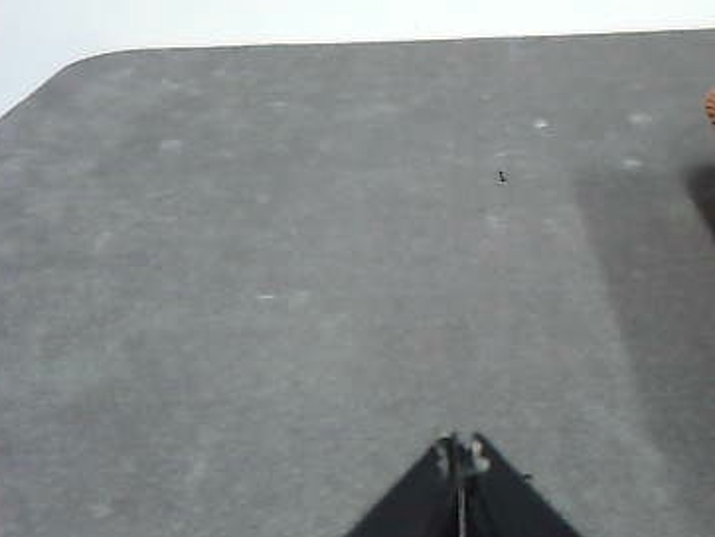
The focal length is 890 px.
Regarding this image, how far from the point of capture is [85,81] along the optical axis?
720mm

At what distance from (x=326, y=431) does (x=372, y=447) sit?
0.064ft

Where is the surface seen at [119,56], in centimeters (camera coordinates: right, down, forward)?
(-19.3, -17.4, 77.0)

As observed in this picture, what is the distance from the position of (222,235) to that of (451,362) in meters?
0.163

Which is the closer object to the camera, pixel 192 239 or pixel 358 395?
pixel 358 395

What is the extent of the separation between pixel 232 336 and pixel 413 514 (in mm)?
290

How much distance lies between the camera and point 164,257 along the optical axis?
45.4cm

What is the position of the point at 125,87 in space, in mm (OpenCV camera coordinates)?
(-171, -134, 697)

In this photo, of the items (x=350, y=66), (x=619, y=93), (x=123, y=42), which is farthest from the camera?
(x=123, y=42)

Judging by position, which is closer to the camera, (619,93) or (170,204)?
(170,204)

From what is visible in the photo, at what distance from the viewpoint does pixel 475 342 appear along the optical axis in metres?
0.367

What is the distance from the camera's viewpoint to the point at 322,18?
2.432 ft

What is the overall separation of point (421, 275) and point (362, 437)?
11.4 centimetres

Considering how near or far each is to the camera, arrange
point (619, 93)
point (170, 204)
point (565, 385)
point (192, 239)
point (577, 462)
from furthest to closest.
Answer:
point (619, 93) → point (170, 204) → point (192, 239) → point (565, 385) → point (577, 462)

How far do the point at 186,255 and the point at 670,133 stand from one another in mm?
299

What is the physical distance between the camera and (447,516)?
11.0 centimetres

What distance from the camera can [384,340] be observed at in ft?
1.229

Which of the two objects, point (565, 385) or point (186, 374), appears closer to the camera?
point (565, 385)

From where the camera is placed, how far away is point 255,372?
0.364 metres

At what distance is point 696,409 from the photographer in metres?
0.318

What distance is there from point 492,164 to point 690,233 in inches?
5.15

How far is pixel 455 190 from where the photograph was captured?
492 millimetres

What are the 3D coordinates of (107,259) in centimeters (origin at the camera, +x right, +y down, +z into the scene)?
(-12.1, -0.4, 45.7)
